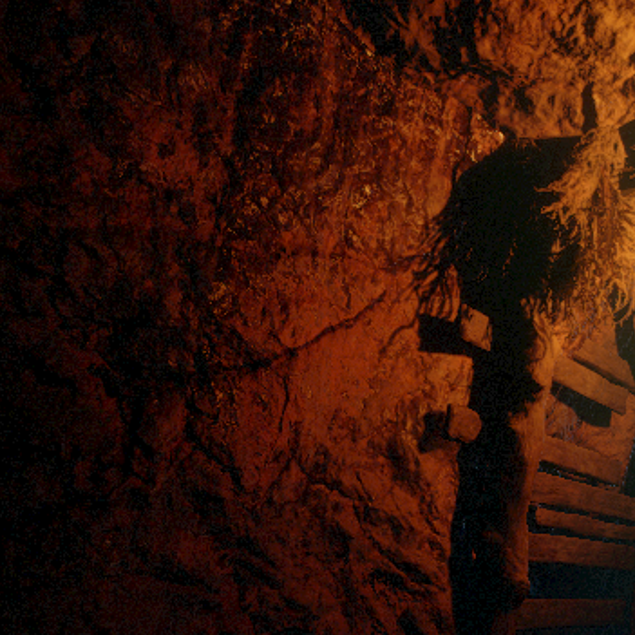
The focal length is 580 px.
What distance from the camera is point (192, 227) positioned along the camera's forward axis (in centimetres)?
320

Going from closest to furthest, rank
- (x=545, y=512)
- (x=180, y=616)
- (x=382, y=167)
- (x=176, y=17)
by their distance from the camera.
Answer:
(x=180, y=616) < (x=176, y=17) < (x=382, y=167) < (x=545, y=512)

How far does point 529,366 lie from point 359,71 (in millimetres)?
2247

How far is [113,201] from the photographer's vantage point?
2949 millimetres

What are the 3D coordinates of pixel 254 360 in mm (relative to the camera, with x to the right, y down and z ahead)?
(-350, 262, 3233)

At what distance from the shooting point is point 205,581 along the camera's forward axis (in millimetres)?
3098

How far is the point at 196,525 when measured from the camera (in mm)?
3020

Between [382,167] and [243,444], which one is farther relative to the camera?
[382,167]

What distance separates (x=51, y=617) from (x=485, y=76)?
4.05 meters

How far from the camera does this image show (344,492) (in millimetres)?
3715

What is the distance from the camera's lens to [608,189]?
407 centimetres

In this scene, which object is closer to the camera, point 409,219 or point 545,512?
point 409,219

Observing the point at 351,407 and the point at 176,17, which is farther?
the point at 351,407

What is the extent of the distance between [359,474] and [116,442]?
1.67 meters

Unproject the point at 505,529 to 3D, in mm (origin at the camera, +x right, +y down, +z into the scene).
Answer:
(1281, 1448, 3715)

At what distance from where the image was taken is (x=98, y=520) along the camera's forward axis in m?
2.66

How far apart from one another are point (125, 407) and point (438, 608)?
2.49 metres

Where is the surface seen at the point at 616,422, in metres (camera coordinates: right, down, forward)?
(3.10, 1.11, 5.79)

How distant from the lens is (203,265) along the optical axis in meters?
3.18

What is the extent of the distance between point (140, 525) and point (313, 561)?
4.14ft

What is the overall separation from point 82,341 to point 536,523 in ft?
12.1

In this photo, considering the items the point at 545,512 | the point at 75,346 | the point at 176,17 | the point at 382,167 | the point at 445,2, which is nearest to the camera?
the point at 75,346

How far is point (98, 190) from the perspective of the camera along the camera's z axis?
290cm
